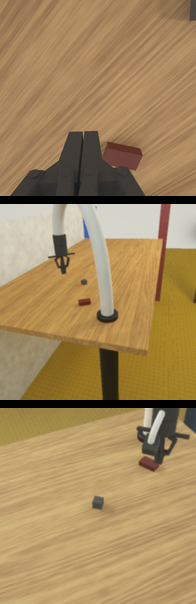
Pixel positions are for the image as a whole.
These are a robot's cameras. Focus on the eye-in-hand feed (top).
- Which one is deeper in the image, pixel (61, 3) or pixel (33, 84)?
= pixel (33, 84)
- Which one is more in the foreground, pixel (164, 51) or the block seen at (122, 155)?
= pixel (164, 51)
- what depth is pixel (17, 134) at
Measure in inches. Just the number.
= 10.2
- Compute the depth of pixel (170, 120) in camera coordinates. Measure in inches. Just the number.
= 9.8
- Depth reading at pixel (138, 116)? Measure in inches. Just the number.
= 9.7
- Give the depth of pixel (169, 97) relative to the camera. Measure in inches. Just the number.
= 9.2
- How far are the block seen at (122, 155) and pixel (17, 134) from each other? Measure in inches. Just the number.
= 6.8
